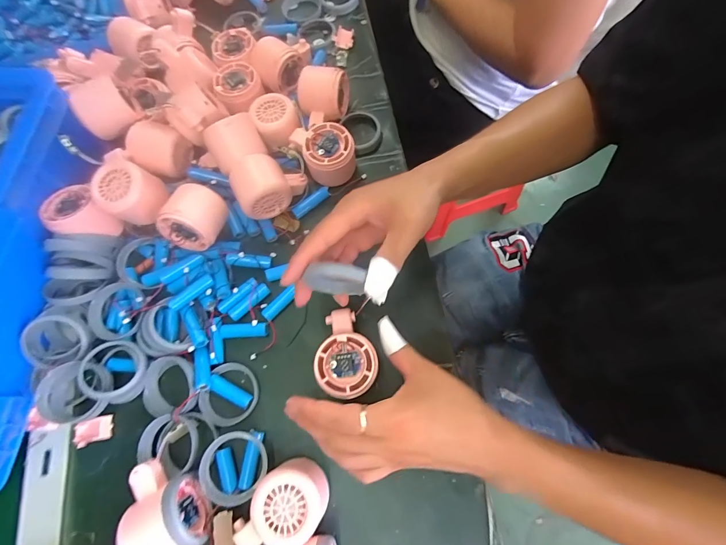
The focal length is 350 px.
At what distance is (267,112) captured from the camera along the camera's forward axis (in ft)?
1.36

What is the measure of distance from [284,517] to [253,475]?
0.204 feet

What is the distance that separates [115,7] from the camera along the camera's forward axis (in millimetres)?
523

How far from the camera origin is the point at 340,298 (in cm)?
32.5

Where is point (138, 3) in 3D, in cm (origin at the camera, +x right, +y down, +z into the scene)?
(-31.5, -37.6, 48.7)

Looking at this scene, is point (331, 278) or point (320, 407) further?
point (331, 278)

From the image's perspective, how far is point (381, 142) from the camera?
0.45m

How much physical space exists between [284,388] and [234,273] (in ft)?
0.46

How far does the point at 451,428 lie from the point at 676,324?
0.639ft

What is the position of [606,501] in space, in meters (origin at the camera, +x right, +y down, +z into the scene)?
(0.179, 0.168, 0.256)

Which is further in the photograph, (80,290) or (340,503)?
(80,290)

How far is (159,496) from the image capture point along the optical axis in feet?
0.99

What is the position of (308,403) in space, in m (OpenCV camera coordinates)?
(-0.044, 0.106, 0.280)

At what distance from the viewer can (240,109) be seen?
17.22 inches

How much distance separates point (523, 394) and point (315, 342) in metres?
0.28

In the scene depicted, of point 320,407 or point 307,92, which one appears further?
point 307,92

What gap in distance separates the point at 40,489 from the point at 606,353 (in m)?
0.58

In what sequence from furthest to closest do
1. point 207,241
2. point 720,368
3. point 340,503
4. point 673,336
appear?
point 207,241 > point 340,503 > point 673,336 > point 720,368

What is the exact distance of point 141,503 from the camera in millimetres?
298

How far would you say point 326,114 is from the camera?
1.425 feet

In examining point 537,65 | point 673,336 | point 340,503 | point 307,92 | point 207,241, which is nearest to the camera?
point 673,336

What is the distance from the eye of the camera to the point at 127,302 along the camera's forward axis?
0.38 m

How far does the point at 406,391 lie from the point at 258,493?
0.495 feet
